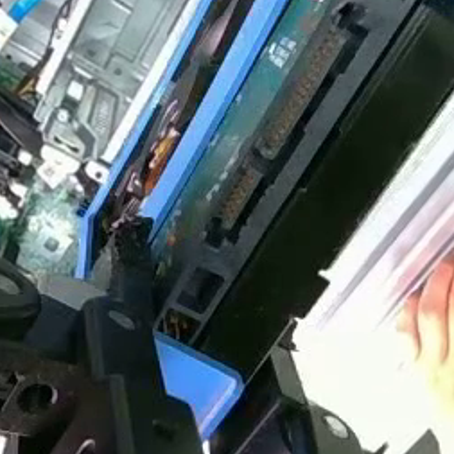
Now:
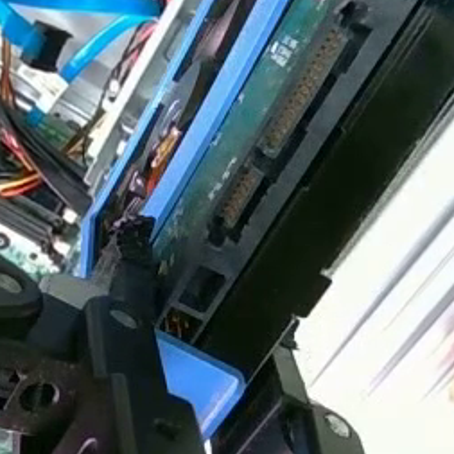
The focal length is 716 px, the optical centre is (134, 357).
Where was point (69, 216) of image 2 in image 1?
[24, 157]
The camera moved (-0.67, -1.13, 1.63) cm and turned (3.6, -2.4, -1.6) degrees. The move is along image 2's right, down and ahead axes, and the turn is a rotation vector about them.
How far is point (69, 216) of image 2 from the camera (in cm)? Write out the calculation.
Match in image 1: (24, 157)
Lens distortion: small
Without the rotation = (24, 157) rotated by (-3.6, 2.4, 1.6) degrees = (61, 203)
Parallax in y = 203 − 216 = -13 px
Pixels from centre = 203 − 357 = -154 px
Depth = (focal length × move down − pixels from centre × move ahead) / parallax = (716 × (-1.13) − (-154) × 1.63) / (-13) = (-809.08 − (-251.02)) / (-13) = -558.06 / (-13) = 42.9 cm
